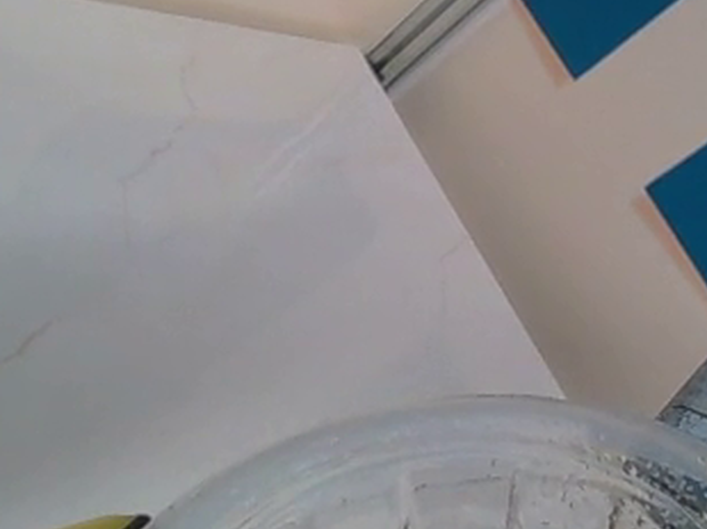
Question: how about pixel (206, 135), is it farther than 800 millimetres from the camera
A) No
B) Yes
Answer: A

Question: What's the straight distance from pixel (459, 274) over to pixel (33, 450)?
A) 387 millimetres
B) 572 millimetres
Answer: A

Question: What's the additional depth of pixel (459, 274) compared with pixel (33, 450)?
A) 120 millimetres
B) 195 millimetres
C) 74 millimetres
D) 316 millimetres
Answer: D

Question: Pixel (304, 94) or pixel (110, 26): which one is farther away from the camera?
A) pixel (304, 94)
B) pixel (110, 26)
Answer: A

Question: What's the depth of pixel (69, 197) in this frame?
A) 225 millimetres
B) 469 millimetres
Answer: B

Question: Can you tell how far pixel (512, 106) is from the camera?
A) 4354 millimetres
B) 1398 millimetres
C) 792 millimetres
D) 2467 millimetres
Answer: C

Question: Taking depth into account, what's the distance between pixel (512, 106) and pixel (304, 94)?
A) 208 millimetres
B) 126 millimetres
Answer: A

